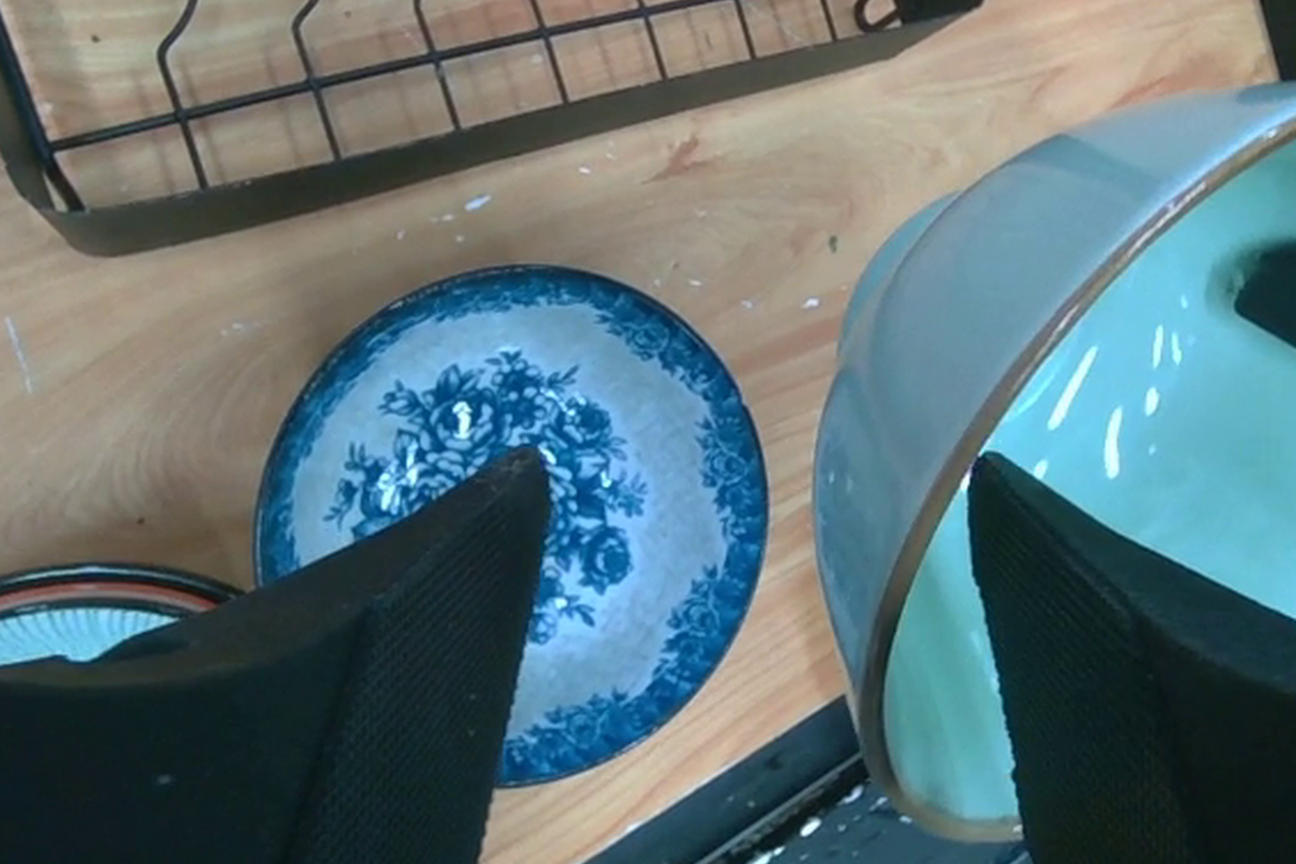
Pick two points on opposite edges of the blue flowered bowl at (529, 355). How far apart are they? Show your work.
Real size ≈ 11.8 cm
Edge pixels: (341, 345), (719, 656)
Size in the image = √((719 − 341)² + (656 − 345)²) = 489 px
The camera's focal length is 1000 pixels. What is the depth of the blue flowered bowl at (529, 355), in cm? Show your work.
Depth = focal length × real size ÷ size in the image = 1000 × 11.8 ÷ 489 = 24.1 cm
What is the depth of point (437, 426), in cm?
25.8
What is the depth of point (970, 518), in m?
0.150
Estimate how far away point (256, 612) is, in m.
0.086
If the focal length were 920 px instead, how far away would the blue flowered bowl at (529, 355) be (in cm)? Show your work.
Depth = focal length × real size ÷ size in the image = 920 × 11.8 ÷ 489 = 22.2 cm
